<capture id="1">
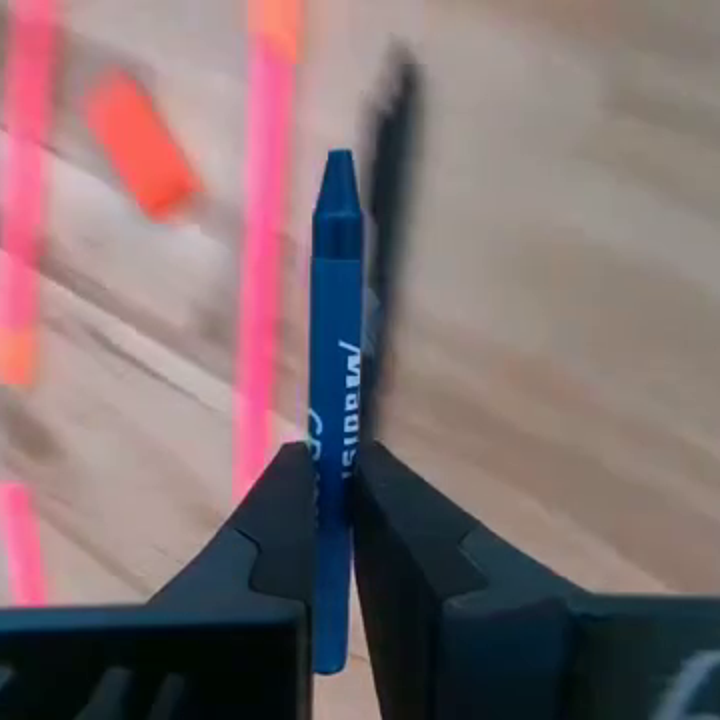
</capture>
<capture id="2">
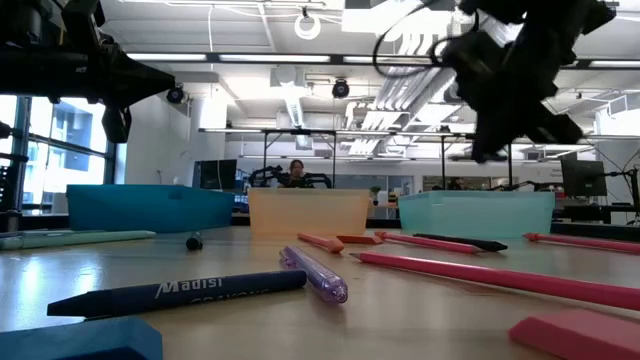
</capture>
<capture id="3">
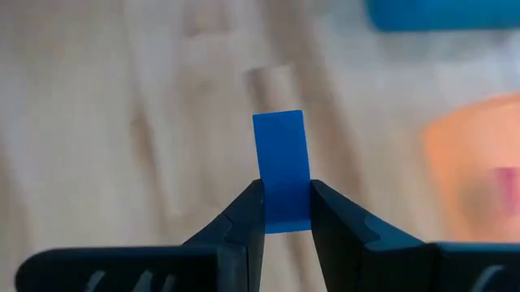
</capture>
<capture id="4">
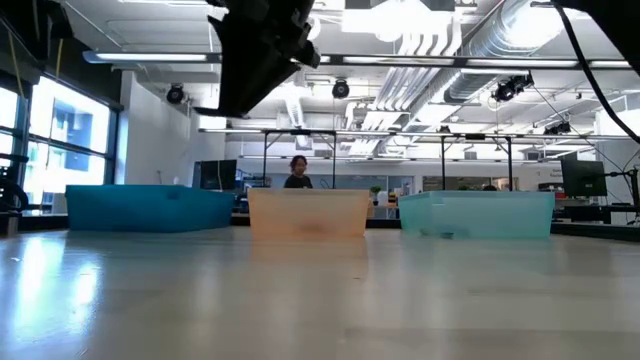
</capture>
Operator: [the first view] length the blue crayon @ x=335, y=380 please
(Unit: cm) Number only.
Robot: 8.3
